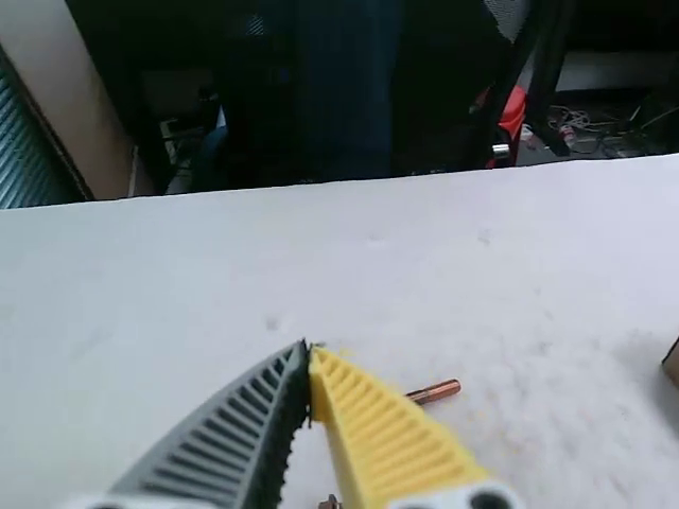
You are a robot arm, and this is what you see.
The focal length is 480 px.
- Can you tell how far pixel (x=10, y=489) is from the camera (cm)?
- The range from the camera to pixel (x=10, y=489) is 30.9cm.
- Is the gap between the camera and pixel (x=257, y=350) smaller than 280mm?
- no
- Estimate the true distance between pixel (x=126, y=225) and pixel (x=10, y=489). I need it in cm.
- A string stretched from pixel (x=126, y=225) to pixel (x=10, y=489) would measure 29.1cm.
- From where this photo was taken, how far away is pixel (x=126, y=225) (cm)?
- Measured from the camera, pixel (x=126, y=225) is 53.1cm away.
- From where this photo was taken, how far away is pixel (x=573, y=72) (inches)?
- Seen from the camera, pixel (x=573, y=72) lies at a depth of 90.1in.
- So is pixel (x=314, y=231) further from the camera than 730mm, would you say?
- no
